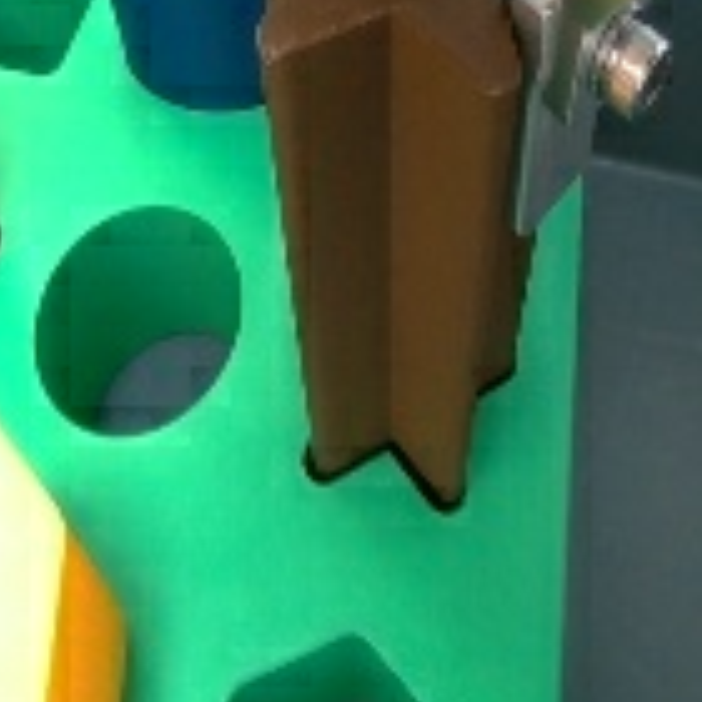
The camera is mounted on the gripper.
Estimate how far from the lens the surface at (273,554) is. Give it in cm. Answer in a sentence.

It's 18.3 centimeters away.

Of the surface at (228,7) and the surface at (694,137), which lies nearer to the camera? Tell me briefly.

The surface at (228,7), I think.

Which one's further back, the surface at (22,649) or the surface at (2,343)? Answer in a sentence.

I'd go with the surface at (2,343).

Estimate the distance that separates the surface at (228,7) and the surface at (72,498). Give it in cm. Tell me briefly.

Around 10.2 centimeters.

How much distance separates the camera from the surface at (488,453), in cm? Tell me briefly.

Around 19.1 centimeters.

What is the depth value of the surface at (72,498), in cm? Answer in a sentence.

It's about 19.0 centimeters away.

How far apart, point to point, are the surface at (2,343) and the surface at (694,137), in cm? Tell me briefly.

Estimated: 23.4 centimeters.

